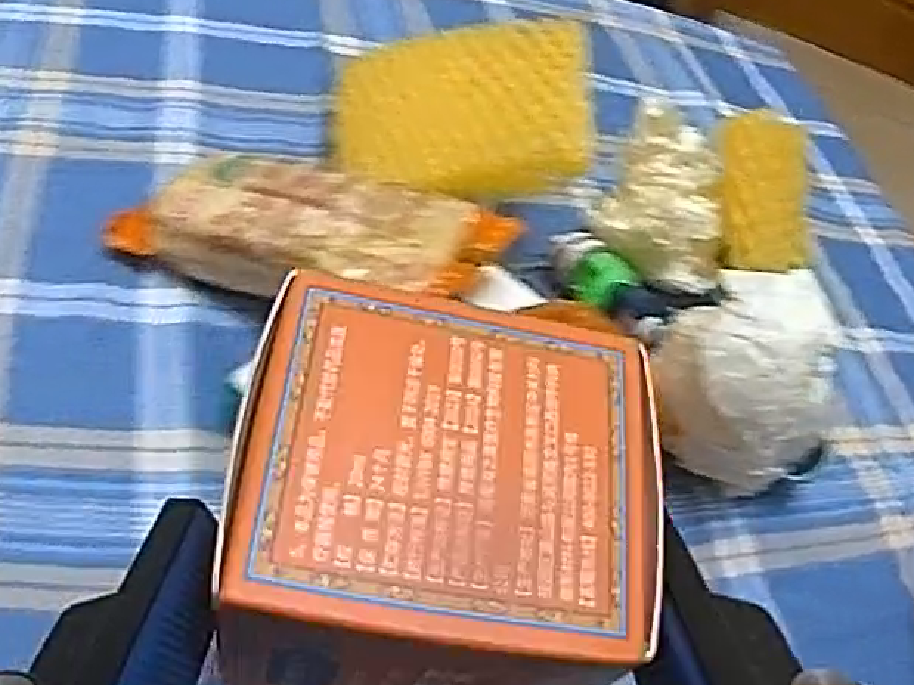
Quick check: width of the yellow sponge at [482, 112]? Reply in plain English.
About 8.1 cm.
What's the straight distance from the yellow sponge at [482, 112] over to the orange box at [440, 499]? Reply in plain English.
Somewhere around 18.7 cm.
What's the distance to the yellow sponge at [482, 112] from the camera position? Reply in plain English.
Looks like 26.5 cm.
